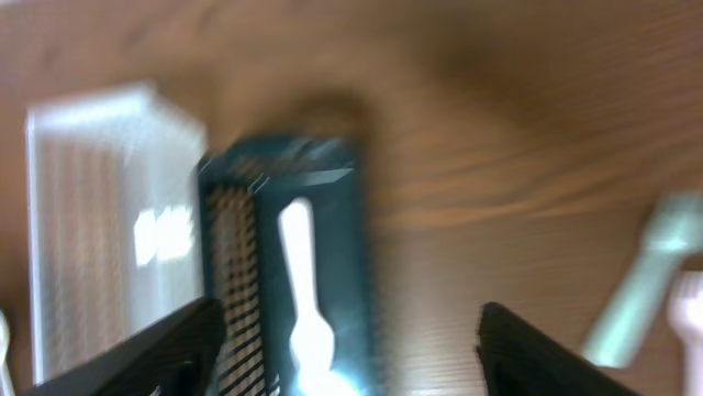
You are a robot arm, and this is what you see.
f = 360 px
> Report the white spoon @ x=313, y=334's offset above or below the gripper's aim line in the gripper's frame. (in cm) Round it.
The up/down offset of the white spoon @ x=313, y=334 from the tool axis, in the tool frame, is 18 centimetres down.
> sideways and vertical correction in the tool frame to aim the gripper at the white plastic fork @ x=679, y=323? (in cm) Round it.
Move 26 centimetres to the right and 14 centimetres down.
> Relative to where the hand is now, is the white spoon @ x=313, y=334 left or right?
It's left for the white spoon @ x=313, y=334.
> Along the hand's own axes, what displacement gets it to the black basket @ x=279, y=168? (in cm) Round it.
The TCP reaches the black basket @ x=279, y=168 after a tool-frame translation of 6 centimetres to the left, 4 centimetres down and 23 centimetres forward.
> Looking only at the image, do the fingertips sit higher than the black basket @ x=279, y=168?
No.
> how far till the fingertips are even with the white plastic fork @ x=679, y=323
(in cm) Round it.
14 centimetres or so.
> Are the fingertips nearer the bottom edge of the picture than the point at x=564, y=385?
No.
